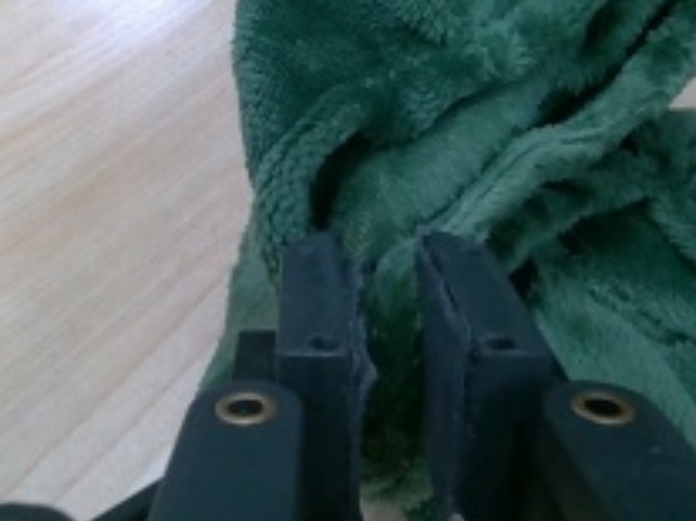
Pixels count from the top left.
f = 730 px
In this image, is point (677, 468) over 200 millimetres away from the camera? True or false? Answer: false
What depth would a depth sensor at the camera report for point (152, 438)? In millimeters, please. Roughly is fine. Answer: 179
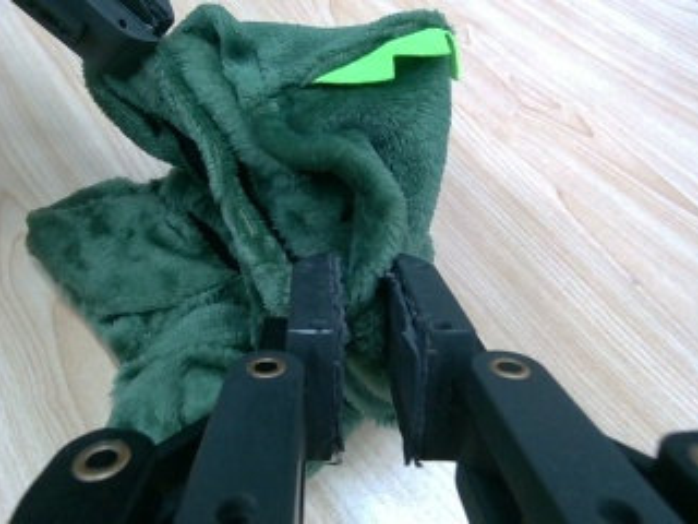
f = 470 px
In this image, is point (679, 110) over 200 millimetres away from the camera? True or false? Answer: true
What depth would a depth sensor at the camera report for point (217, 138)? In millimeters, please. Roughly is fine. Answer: 138
